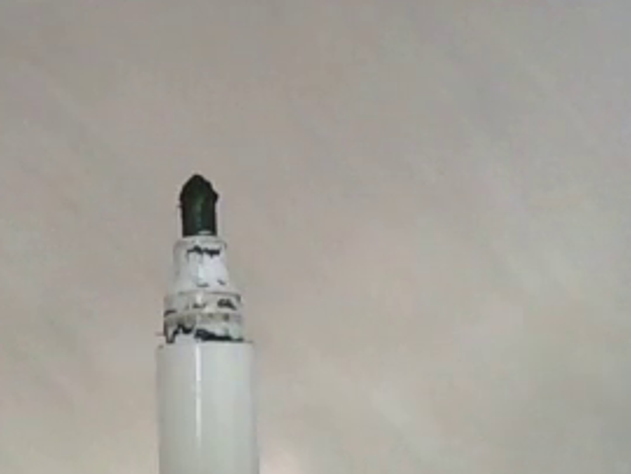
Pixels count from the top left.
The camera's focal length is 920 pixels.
distance to the surface at [50, 458] minus distance to the surface at [174, 307]	0.134 m
sensor-to-surface at [491, 220] distance	0.308 m
closer to viewer the pen at [209, 447] vs the surface at [564, 3]	the pen at [209, 447]
distance camera to the surface at [125, 363]	0.234 m
viewer distance to the surface at [118, 190]	0.238 m
